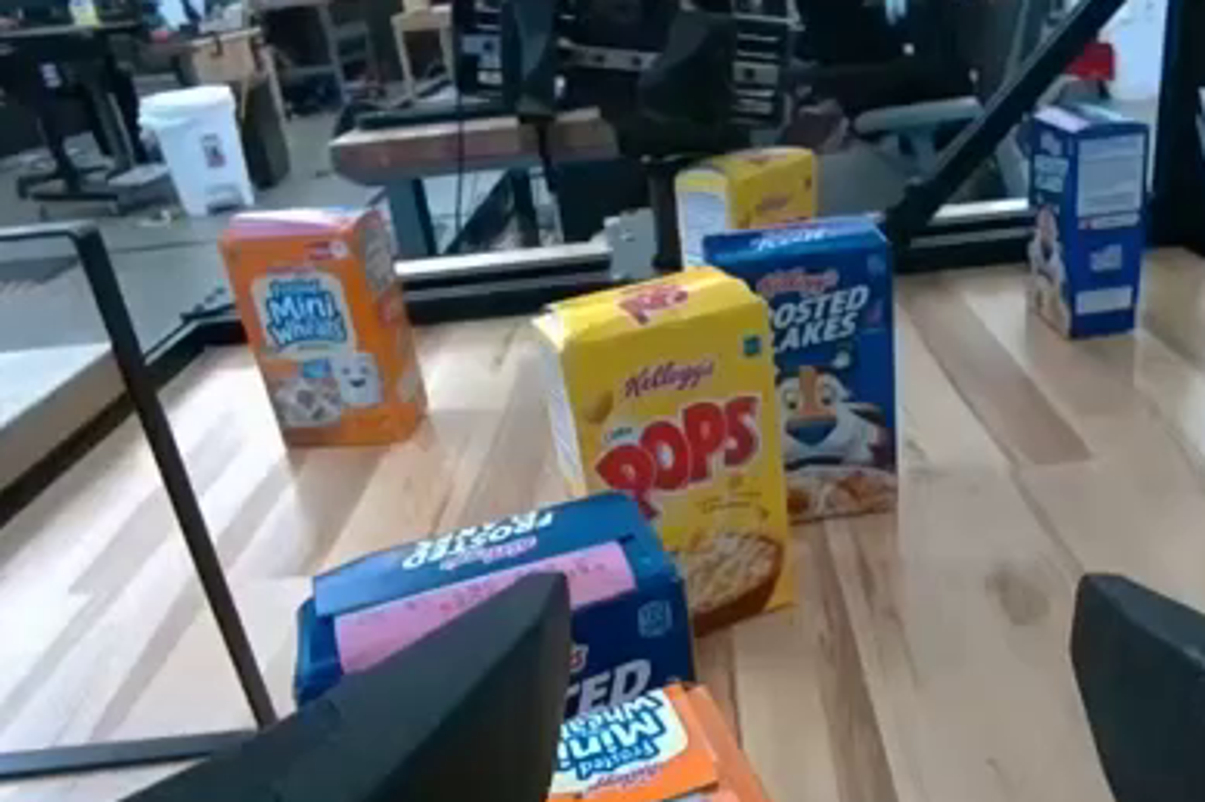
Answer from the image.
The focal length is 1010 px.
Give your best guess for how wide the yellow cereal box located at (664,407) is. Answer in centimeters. About 7.6 centimetres across.
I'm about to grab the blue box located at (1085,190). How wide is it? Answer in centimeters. Around 6.0 centimetres across.
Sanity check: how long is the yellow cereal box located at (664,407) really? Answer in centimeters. My estimate is 12.8 centimetres.
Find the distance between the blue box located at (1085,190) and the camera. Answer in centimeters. Approximately 56.2 centimetres.
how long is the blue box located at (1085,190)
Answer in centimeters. It's 13.1 centimetres long.
